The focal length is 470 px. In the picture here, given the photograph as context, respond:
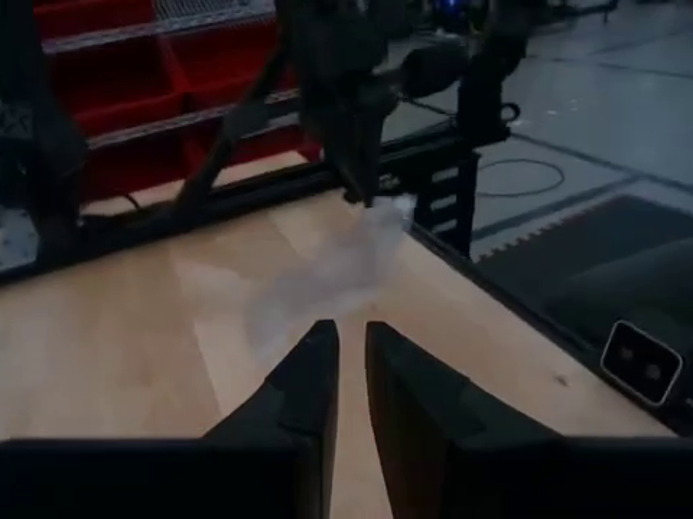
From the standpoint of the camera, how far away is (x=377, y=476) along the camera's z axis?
0.281 m

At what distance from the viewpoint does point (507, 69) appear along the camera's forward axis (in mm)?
670

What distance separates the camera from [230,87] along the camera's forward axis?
1793mm

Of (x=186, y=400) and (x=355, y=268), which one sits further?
(x=355, y=268)

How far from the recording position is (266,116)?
13.61 inches

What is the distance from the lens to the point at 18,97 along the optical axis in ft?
1.438

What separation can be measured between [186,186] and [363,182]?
28.2 centimetres

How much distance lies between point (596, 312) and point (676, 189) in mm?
2234

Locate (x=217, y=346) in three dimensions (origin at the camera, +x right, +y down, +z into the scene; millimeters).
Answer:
(-110, 74, 389)

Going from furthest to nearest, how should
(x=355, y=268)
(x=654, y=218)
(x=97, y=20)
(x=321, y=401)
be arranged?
(x=654, y=218)
(x=97, y=20)
(x=355, y=268)
(x=321, y=401)

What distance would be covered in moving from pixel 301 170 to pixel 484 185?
193.1 centimetres

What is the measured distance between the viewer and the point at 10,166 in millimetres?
465

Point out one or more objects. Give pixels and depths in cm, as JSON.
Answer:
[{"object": "bag", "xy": [332, 267], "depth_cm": 47.7}]

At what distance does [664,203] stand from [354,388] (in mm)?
2208

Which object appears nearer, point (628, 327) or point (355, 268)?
point (628, 327)

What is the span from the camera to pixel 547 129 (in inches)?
117.66

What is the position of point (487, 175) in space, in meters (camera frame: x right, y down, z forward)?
(0.735, -0.444, 2.515)

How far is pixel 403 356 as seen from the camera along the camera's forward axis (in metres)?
0.086
